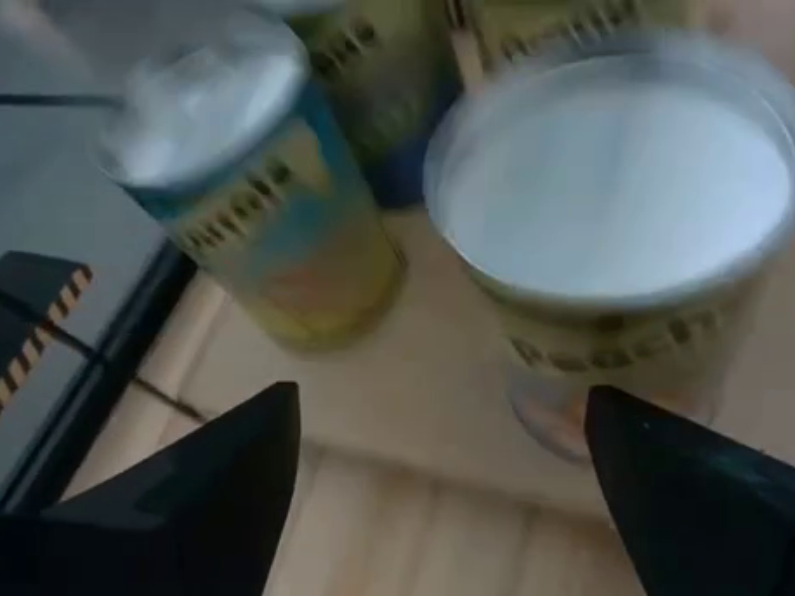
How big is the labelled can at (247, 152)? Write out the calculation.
Real size: about 11.0 cm
Edges: (156, 59), (392, 300)
Apparent size = sqrt((392 - 156)^2 + (300 - 59)^2) = 337 px
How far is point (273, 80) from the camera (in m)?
0.149
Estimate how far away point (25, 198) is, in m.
2.061
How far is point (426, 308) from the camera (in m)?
0.214
